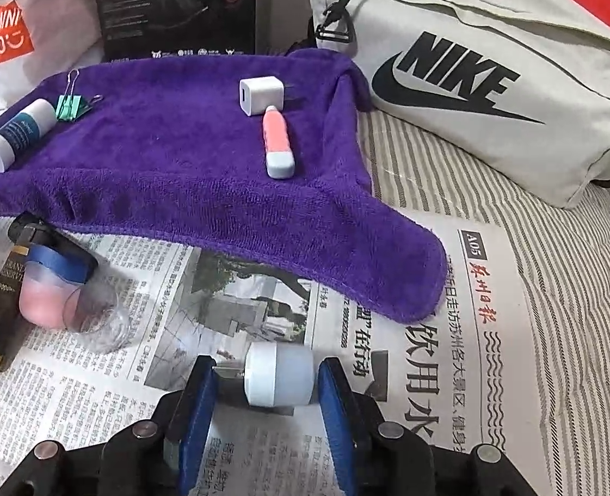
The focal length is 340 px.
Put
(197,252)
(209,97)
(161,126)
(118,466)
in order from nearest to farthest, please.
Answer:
(118,466) → (197,252) → (161,126) → (209,97)

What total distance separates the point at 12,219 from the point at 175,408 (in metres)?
0.198

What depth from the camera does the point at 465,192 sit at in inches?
8.79

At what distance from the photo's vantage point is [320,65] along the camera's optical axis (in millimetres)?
270

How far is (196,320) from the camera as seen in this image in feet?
0.442

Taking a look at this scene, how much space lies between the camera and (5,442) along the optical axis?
78 mm

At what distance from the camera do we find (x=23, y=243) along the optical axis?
128mm

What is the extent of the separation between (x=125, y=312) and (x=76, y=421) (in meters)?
0.055

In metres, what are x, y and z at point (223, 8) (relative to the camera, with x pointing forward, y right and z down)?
(0.306, -0.083, -0.279)

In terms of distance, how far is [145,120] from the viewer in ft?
0.802

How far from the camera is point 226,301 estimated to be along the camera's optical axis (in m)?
0.143

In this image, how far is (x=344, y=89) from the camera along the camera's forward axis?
0.236 meters

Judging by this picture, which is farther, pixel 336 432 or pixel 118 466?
pixel 336 432

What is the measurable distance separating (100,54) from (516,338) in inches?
21.08

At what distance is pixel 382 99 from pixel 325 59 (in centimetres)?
6.2

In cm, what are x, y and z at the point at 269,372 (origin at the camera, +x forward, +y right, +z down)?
(10.5, -1.1, 4.1)

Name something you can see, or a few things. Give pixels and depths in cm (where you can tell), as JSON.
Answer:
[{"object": "pink-and-white pen-like stick", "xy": [278, 142], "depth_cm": 20.5}, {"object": "Miniso bag", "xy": [16, 20]}, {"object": "Nike bag", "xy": [495, 69], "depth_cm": 19.7}, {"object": "black-gold bottle", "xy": [2, 303], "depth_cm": 10.9}, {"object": "small white-and-grey jar", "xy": [280, 374], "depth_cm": 10.5}, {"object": "white charger cube", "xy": [261, 95], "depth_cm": 24.1}]

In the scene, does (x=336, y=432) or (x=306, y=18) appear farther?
(x=306, y=18)
